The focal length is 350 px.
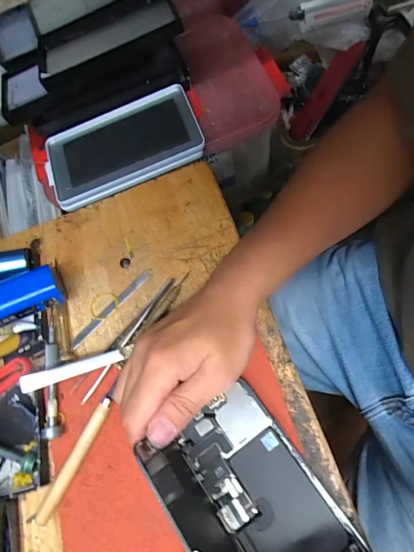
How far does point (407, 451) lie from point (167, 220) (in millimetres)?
401

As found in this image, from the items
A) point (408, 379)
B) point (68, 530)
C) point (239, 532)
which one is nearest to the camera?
point (239, 532)

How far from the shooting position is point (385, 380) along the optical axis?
44.6 cm

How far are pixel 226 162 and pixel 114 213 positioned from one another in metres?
0.18

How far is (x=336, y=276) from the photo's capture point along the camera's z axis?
19.70 inches

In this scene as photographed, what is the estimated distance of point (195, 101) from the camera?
43.7 centimetres

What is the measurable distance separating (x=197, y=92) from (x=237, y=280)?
0.30m

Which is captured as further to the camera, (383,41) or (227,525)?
(383,41)

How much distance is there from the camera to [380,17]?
46.9 centimetres

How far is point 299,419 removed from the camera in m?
0.29

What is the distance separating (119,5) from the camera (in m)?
0.42

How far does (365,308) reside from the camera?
470 millimetres

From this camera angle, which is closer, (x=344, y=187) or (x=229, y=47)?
(x=344, y=187)

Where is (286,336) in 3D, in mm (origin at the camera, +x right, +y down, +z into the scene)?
(119, 91, 526)

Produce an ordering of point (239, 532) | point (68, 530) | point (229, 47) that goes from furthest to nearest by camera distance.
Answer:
point (229, 47) > point (68, 530) > point (239, 532)

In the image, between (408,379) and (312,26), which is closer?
(408,379)

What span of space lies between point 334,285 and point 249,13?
15.47 inches

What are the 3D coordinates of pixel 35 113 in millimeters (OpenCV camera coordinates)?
(-199, -189, 408)

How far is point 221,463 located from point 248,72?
443 mm

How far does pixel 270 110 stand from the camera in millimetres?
425

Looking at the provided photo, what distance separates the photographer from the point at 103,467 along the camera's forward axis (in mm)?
294

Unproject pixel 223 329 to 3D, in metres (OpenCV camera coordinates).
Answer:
(0.012, 0.039, 0.256)

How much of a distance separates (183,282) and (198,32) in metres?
0.34
